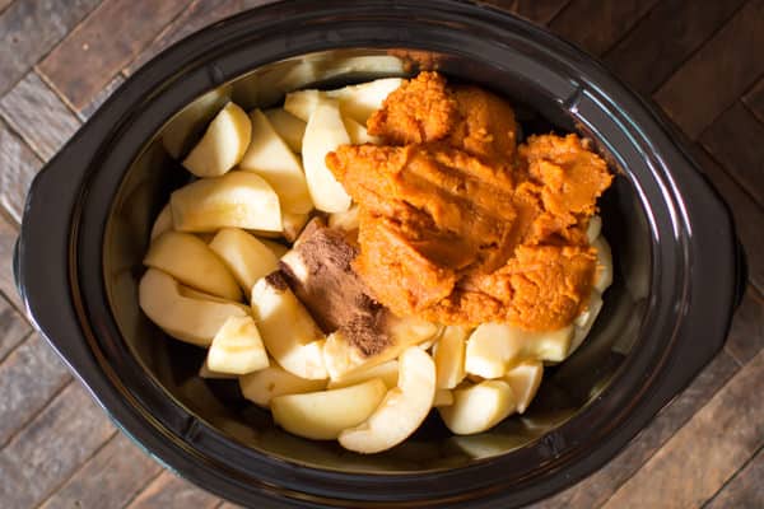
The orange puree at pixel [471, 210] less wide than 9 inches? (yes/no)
Yes.

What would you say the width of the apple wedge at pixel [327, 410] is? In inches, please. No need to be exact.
1

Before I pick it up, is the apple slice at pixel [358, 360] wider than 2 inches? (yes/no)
No.

